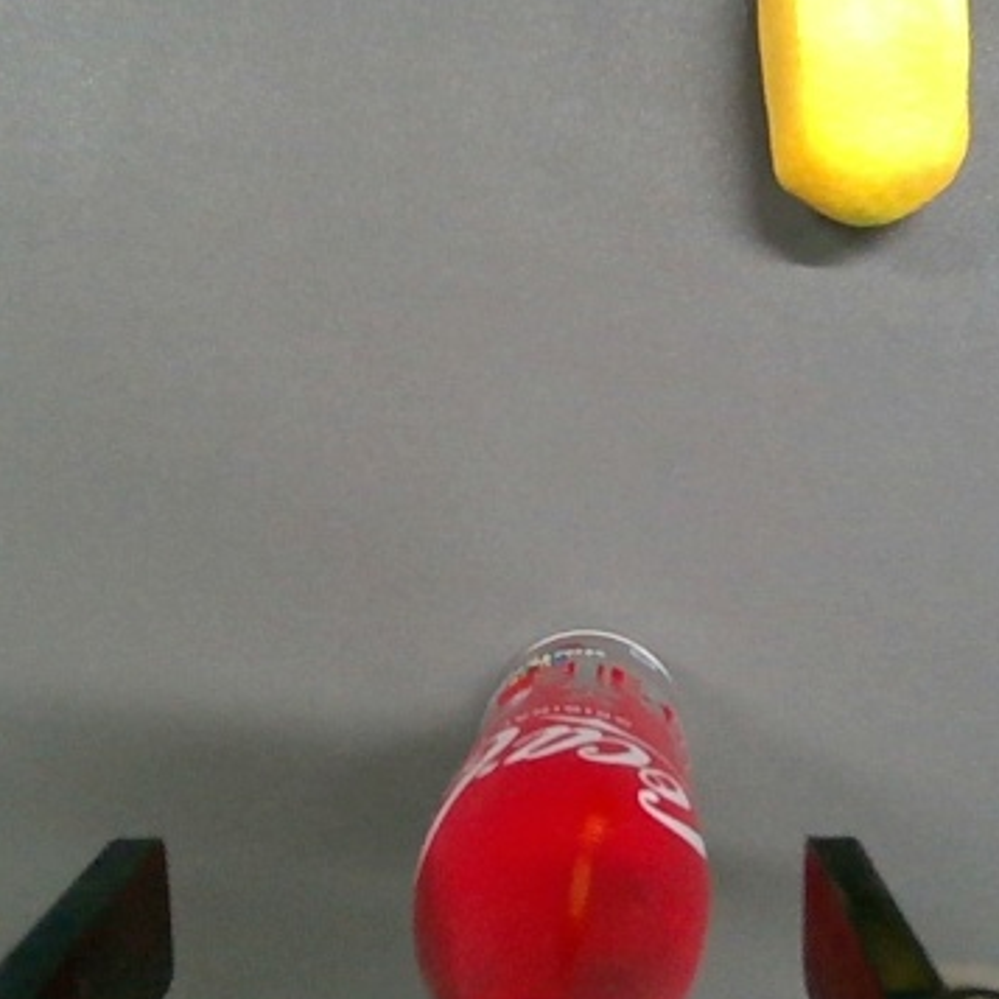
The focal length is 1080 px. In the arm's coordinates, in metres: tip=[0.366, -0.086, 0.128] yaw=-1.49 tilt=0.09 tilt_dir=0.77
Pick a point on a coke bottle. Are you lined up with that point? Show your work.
Coke bottle: pixel (569, 908)
Going straight down, the gripper lands at: (489, 814)
Error right in the picture ≈ 0.014 m
Error up in the picture ≈ -0.006 m
Picture right, in the arm's axes = (cos(yaw), sin(yaw)) = (cos(-1.49), sin(-1.49)) = (0.081, -0.997)
Picture up, in the arm's axes = (-sin(yaw), cos(yaw)) = (0.997, 0.081)
Move = error right × picture right + error up × picture up = 0.014 × (0.081, -0.997) + (-0.006) × (0.997, 0.081) = (-0.005, -0.014) m
Goal = tip + move = (0.366, -0.086) + (-0.005, -0.014) = (0.361, -0.100) m
Length of the move = √((-0.005)² + (-0.014)²) = 0.015 m
Lined up (within 0.02 m)? 0.015 < 0.02, so yes
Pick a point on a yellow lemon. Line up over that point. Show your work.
Yellow lemon: pixel (866, 37)
Going straight down, the gripper lands at: (489, 814)
Error right in the picture ≈ 0.078 m
Error up in the picture ≈ 0.146 m
Picture right, in the arm's axes = (cos(yaw), sin(yaw)) = (cos(-1.49), sin(-1.49)) = (0.081, -0.997)
Picture up, in the arm's axes = (-sin(yaw), cos(yaw)) = (0.997, 0.081)
Move = error right × picture right + error up × picture up = 0.078 × (0.081, -0.997) + 0.146 × (0.997, 0.081) = (0.152, -0.066) m
Goal = tip + move = (0.366, -0.086) + (0.152, -0.066) = (0.518, -0.152) m
Length of the move = √(0.152² + (-0.066)²) = 0.166 m
Already lined up (within 0.02 m)? 0.166 ≥ 0.02, so no
